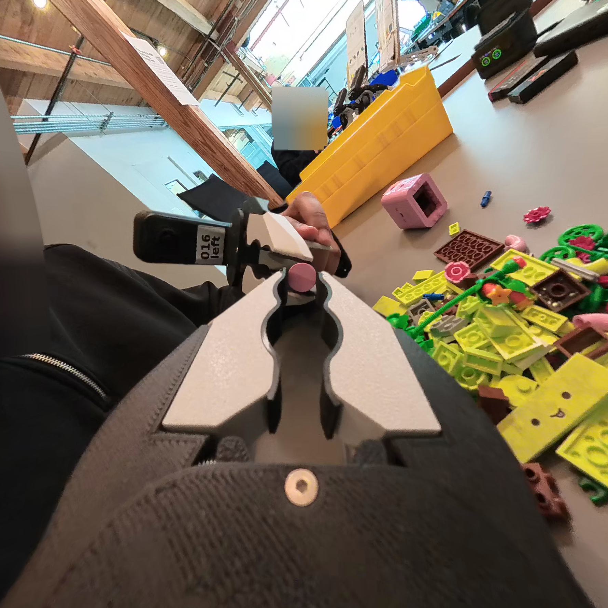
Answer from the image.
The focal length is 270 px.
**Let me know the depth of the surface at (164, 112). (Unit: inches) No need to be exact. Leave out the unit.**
66

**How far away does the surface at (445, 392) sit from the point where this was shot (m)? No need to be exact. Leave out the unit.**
0.07

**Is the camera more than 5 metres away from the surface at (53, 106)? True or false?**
false

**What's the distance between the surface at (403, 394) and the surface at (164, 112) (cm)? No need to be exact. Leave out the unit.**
220

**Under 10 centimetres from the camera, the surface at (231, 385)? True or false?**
true

